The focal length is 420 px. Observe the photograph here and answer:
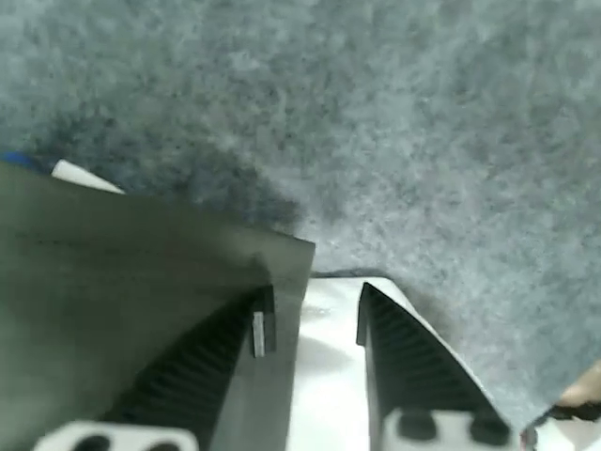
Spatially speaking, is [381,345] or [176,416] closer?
[176,416]

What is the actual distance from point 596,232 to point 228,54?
14.8 centimetres

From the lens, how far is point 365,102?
0.124 metres

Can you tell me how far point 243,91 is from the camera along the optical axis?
118 millimetres

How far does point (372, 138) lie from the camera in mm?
130

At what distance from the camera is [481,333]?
176 mm

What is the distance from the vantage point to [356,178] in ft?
0.442

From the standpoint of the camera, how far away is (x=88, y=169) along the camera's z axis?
0.120m

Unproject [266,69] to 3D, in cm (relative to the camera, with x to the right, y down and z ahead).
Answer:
(-0.9, -4.3, 11.6)

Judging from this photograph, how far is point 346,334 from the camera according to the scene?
159 millimetres

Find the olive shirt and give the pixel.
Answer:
(121, 283)

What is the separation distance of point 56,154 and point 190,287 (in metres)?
0.052

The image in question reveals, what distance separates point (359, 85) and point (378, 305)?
63mm

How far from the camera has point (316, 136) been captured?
127 mm

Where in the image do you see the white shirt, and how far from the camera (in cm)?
(328,375), 16.9 cm

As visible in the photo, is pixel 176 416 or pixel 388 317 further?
pixel 388 317

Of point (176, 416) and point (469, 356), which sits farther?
point (469, 356)

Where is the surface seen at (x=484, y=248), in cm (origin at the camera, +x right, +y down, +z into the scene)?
(6.8, 0.8, 15.6)

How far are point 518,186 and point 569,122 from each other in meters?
0.025
